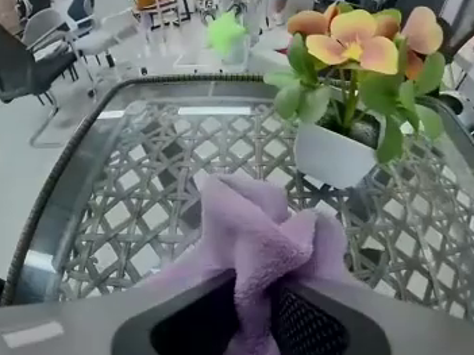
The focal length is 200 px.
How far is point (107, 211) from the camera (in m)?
0.17
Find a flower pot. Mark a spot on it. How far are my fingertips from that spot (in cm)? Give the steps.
Where the fingertips would meet: pixel (244, 268), depth ~ 10.7 cm
Flower pot: pixel (328, 157), depth ~ 16.2 cm
Ahead = object depth - fingertip depth = 16.2 - 10.7 = 5.5 cm
Right of the fingertips ~ 6.6 cm
Down from the fingertips ~ -6.6 cm
Total distance = sqrt(ahead**2 + right**2 + down**2) = sqrt(5.5**2 + 6.6**2 + (-6.6)**2) = 10.8 cm
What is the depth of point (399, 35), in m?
0.11
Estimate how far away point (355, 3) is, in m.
2.80
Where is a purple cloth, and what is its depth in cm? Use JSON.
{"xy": [250, 235], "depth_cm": 9.9}
